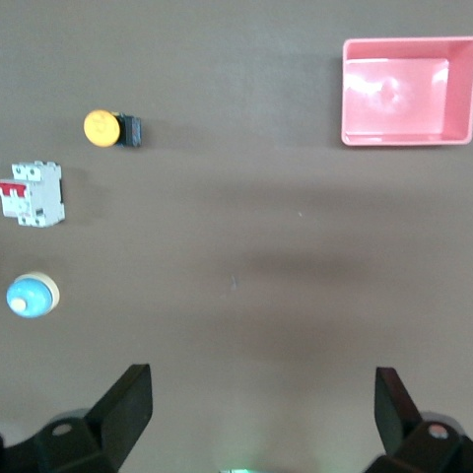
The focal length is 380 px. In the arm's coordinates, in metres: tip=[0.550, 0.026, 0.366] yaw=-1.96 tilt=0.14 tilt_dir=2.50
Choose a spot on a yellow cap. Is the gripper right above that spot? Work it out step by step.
Yellow cap: at (102, 128)
Spot straight below the gripper: (291, 213)
Gap right in the image ≈ -0.206 m
Gap up in the image ≈ 0.112 m
Image right, in the arm's axes = (cos(yaw), sin(yaw)) = (cos(-1.96), sin(-1.96)) = (-0.379, -0.925)
Image up, in the arm's axes = (-sin(yaw), cos(yaw)) = (0.925, -0.379)
Move = gap right × image right + gap up × image up = -0.206 × (-0.379, -0.925) + 0.112 × (0.925, -0.379) = (0.182, 0.148) m
Goal = tip + move = (0.550, 0.026) + (0.182, 0.148) = (0.732, 0.174) m
Length of the move = √(0.182² + 0.148²) = 0.235 m
Lined up (within 0.02 m)? 0.235 ≥ 0.02, so no
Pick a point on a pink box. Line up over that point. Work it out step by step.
Pink box: at (409, 88)
Spot straight below the gripper: (291, 213)
Gap right in the image ≈ 0.149 m
Gap up in the image ≈ 0.159 m
Image right, in the arm's axes = (cos(yaw), sin(yaw)) = (cos(-1.96), sin(-1.96)) = (-0.379, -0.925)
Image up, in the arm's axes = (-sin(yaw), cos(yaw)) = (0.925, -0.379)
Move = gap right × image right + gap up × image up = 0.149 × (-0.379, -0.925) + 0.159 × (0.925, -0.379) = (0.091, -0.198) m
Goal = tip + move = (0.550, 0.026) + (0.091, -0.198) = (0.641, -0.172) m
Length of the move = √(0.091² + (-0.198)²) = 0.218 m
Lined up to begin with (within 0.02 m)? 0.218 ≥ 0.02, so no
